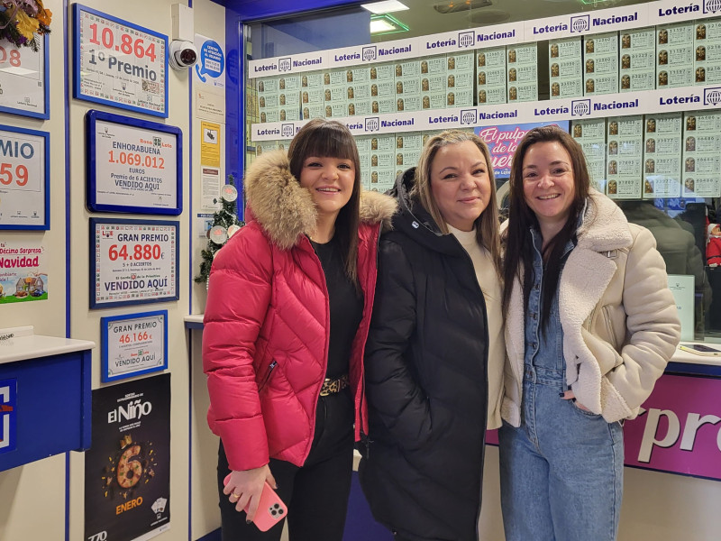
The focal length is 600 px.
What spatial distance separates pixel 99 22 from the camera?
2619mm

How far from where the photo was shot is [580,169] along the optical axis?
1.83m

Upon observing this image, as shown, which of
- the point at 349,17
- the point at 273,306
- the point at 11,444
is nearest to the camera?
the point at 273,306

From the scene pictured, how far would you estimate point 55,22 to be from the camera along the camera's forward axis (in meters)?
2.44

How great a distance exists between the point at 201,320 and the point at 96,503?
0.94m

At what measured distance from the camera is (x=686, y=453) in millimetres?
2205

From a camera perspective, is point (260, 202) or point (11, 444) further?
point (11, 444)

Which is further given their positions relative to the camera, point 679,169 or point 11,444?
point 679,169

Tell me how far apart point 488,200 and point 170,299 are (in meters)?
1.82

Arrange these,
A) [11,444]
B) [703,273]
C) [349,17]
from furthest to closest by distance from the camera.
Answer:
[349,17], [703,273], [11,444]

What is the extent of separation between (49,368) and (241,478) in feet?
3.16

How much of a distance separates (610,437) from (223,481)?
3.69ft

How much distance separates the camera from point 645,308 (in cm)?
170

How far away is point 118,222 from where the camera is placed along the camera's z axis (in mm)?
2736

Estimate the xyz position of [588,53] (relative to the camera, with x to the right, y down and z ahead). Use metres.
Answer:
(1.04, -0.99, 2.72)

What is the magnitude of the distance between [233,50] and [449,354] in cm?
254

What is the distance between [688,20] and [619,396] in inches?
69.5

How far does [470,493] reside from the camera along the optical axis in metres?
1.79

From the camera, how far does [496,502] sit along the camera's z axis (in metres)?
2.69

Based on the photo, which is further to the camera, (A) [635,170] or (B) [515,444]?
(A) [635,170]

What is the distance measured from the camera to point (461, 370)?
5.71 feet

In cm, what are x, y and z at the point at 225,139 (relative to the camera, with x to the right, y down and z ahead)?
(-78, -76, 344)

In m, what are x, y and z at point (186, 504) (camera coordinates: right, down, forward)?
(-0.92, 1.23, 3.15)
